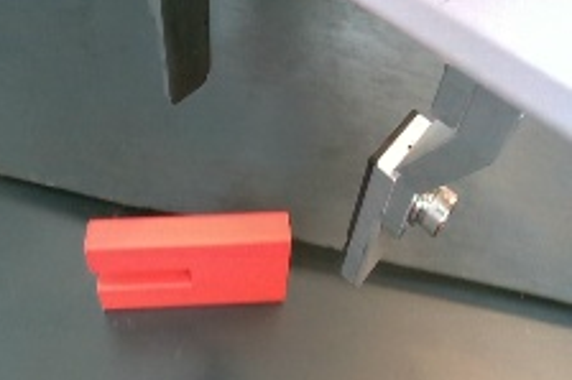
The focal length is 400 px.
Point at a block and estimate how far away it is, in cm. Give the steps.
Pixel: (190, 263)
Endpoints: (88, 265), (290, 256)
Span in pixels = √((290 - 88)² + (265 - 256)²) = 202 px
Real span ≈ 9.9 cm
Distance = focal length · real span / span in pixels = 400 · 9.9 / 202 = 19.6 cm
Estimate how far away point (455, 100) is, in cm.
9.2
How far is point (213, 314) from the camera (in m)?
0.220
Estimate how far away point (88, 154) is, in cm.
24.9
